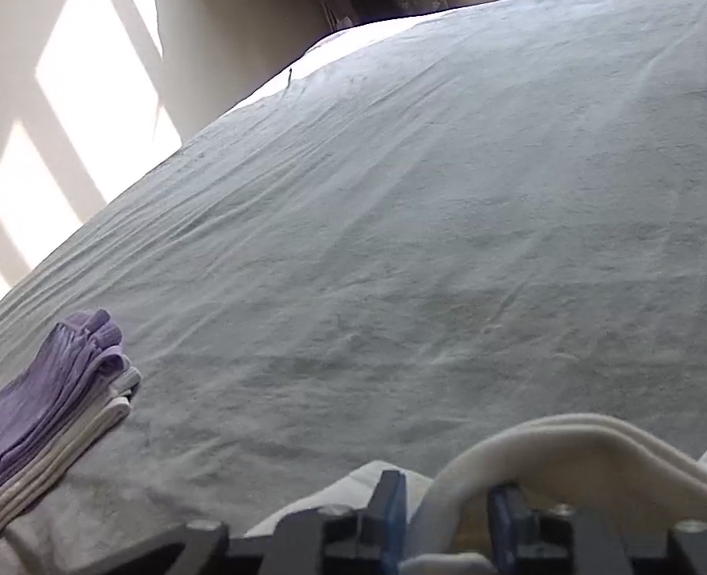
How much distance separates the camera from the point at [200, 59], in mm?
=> about 2050 mm
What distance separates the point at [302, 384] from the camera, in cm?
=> about 34.7 cm
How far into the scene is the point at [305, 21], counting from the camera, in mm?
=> about 2459 mm
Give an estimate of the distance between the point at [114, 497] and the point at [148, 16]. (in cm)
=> about 195.0 cm
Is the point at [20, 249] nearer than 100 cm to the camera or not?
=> no
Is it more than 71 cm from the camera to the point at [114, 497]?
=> no
